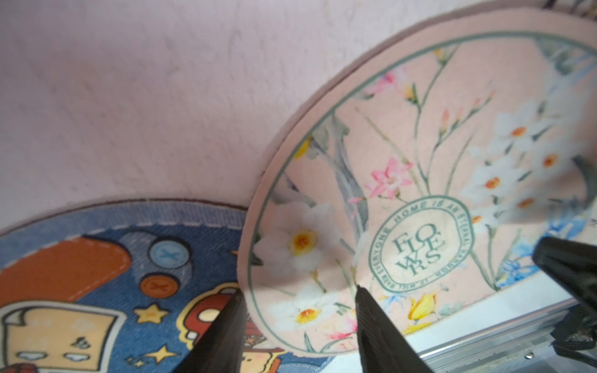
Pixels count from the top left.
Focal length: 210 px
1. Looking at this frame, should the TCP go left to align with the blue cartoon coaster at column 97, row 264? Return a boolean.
true
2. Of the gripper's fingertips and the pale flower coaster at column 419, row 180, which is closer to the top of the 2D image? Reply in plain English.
The pale flower coaster at column 419, row 180 is nearer the top of the 2D image than the gripper's fingertips.
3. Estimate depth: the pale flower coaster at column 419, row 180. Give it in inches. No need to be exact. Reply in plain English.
The distance from the camera to the pale flower coaster at column 419, row 180 is 3 inches.
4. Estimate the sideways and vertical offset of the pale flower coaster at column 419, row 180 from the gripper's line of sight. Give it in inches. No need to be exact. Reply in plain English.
The lateral and vertical move bringing the gripper in line with the pale flower coaster at column 419, row 180 is 2 inches right and 2 inches up.
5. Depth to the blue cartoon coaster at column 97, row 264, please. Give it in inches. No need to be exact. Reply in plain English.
The distance between the lens and the blue cartoon coaster at column 97, row 264 is 3 inches.
